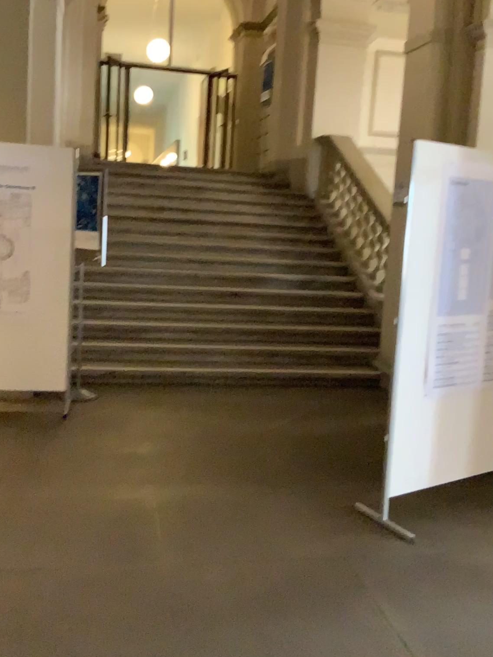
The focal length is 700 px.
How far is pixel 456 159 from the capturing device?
11.6 ft

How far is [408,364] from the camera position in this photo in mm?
3521

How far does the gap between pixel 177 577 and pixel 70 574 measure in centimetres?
44

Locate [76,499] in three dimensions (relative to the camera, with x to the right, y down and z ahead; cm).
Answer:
(-88, 88, 363)

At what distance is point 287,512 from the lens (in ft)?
11.9

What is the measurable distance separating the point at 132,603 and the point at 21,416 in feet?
8.48

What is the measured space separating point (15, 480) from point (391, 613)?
6.99ft

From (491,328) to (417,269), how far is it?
2.39 feet

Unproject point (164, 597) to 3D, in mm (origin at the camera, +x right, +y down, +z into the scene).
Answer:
(-322, 1052, 2780)

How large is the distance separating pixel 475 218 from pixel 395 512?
1.61 metres

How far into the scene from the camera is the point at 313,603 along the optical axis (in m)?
2.79

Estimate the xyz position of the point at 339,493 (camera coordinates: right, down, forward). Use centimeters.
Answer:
(52, 92, 393)

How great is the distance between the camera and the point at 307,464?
4.36m

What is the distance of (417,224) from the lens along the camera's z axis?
136 inches

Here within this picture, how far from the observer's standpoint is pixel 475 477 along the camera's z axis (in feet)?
14.0

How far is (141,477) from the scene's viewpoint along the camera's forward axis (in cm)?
399

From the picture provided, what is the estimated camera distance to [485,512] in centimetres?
382
